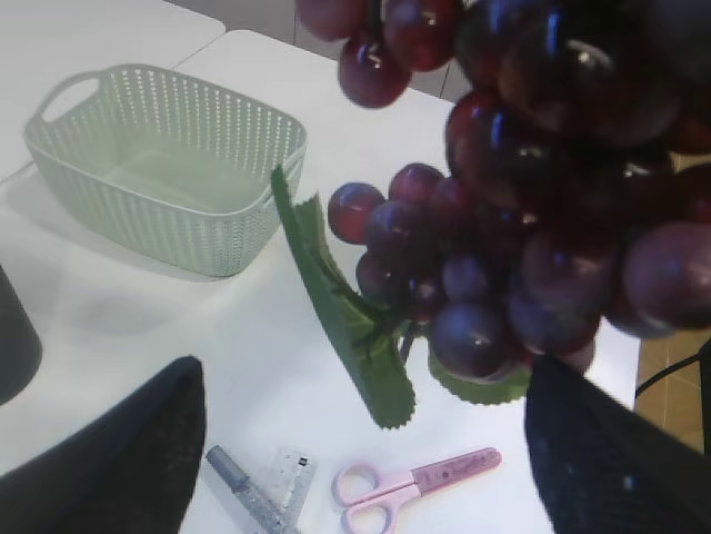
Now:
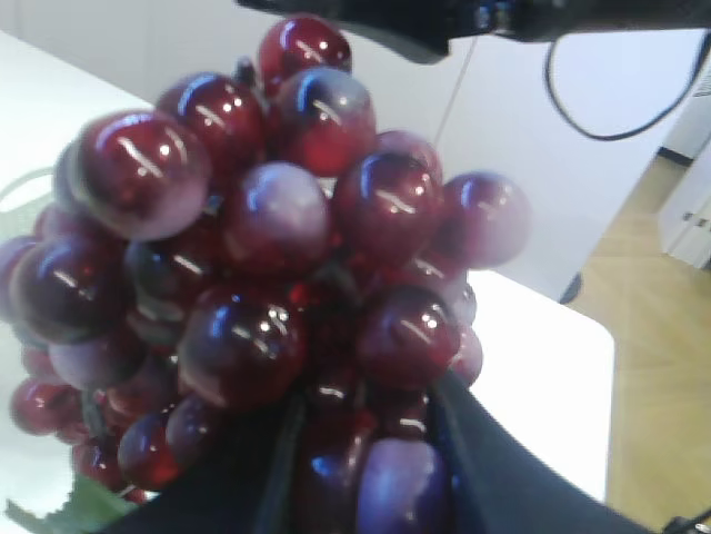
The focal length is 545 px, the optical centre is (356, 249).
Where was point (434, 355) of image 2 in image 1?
moved
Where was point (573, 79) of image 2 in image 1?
out of view
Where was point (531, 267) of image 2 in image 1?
hidden
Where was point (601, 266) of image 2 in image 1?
hidden
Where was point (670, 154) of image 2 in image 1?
out of view
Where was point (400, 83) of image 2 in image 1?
out of view
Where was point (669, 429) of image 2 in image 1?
out of view
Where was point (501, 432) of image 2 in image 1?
on the gripper
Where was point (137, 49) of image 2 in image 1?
out of view
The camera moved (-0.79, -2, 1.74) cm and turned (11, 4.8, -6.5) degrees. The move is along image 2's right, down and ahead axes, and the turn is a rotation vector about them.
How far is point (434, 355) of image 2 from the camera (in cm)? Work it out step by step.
In image 1: it moved, so can't triangulate
Estimated depth ≈ 9.0 cm
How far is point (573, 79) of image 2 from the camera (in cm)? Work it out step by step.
In image 1: out of view, so can't triangulate
Estimated depth ≈ 98.8 cm
